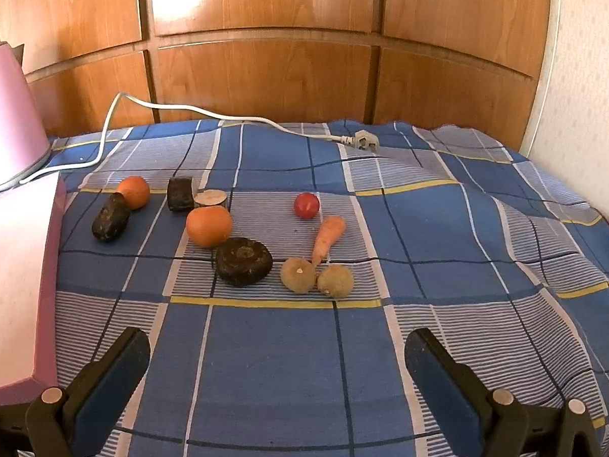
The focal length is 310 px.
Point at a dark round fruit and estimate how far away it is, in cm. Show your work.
Pixel: (242, 262)
Edge pixels: (213, 262), (272, 262)
Size in the image = 272 − 213 = 59 px
True size ≈ 4.6 cm
Distance = focal length × true size / size in the image = 310 × 4.6 / 59 = 24.2 cm
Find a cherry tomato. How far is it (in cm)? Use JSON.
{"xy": [307, 204], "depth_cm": 30.2}
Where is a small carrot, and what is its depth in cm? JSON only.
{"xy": [332, 227], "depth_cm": 27.7}
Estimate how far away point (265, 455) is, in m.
0.14
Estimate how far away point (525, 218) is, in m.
0.27
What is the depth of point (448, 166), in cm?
40.9
